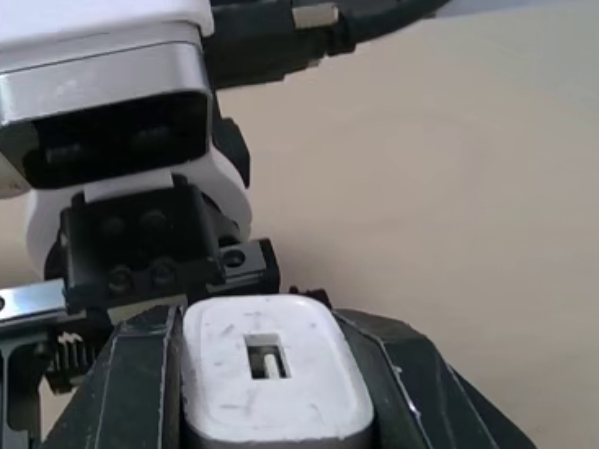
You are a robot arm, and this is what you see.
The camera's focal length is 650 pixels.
Please report the distance between the lens and the white charger at column 276, row 415. Round it.
Answer: Approx. 0.07 m
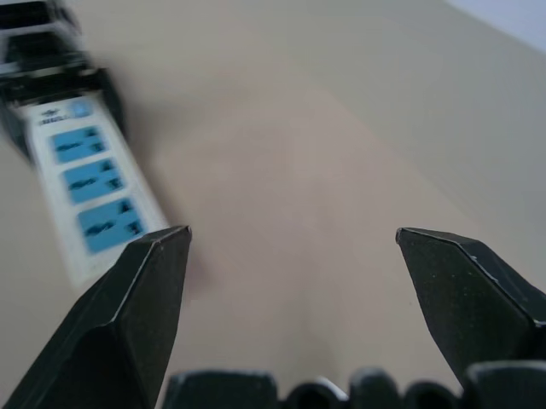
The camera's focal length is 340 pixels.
Please report the distance between the lens and the spot at column 84, row 60. Round it.
Answer: Approx. 0.28 m
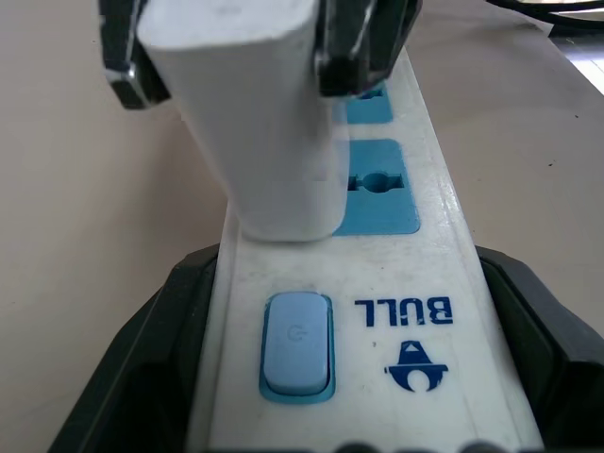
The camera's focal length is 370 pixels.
Please report the distance between the lens and the spot at column 375, row 155. Round it.
Answer: Approx. 0.10 m
